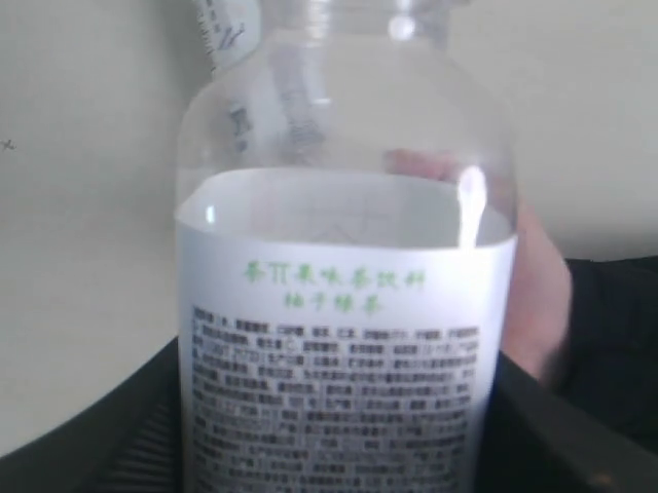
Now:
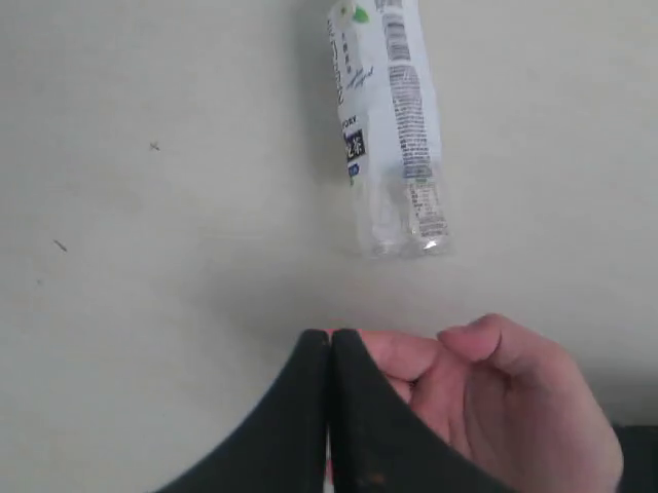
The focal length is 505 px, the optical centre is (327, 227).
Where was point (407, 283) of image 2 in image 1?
hidden
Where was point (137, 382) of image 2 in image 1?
[48, 406]
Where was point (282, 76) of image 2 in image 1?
[144, 44]
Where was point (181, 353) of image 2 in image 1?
[91, 367]
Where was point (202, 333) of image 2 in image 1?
[110, 341]
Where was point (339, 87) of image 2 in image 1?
[208, 51]
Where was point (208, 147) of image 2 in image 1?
[74, 136]
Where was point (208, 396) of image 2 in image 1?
hidden
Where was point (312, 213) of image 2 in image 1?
hidden
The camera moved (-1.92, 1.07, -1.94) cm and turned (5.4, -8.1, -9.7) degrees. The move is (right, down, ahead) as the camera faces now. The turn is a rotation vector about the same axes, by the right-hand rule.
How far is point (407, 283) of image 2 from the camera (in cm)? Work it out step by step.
Match in image 1: hidden, so can't triangulate
Estimated depth: about 36.6 cm
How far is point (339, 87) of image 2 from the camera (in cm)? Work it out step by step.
Match in image 1: (208, 51)
Lens distortion: small
With the camera's turn undone = (208, 51) rotated by (-5.4, 8.1, 9.7) degrees = (309, 95)
Disparity in x = 309 - 339 = -30 px
Pixels from centre = 309 - 327 = -18 px
Depth = (focal length * move right - pixels from centre * move ahead) / disparity = (505 * (-1.92) - (-18) * (-1.94)) / (-30) = (-969.6 - 34.92) / (-30) = -1004.52 / (-30) = 33.5 cm
